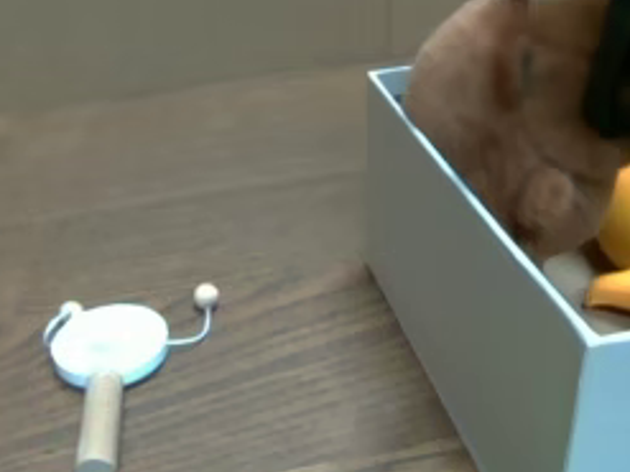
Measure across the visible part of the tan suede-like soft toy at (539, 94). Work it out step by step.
Real size ~ 8.5 cm
Endpoints: (463, 5), (613, 179)
Size in the image = sqrt((613 - 463)**2 + (179 - 5)**2) = 230 px
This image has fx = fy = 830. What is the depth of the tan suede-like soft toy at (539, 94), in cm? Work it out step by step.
Depth = focal length * real size / size in the image = 830 * 8.5 / 230 = 30.7 cm
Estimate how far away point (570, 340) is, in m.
0.215
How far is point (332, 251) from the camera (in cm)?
42.8
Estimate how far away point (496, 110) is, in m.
0.302
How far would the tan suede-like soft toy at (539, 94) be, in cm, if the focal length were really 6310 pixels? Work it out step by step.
Depth = focal length * real size / size in the image = 6310 * 8.5 / 230 = 233.2 cm
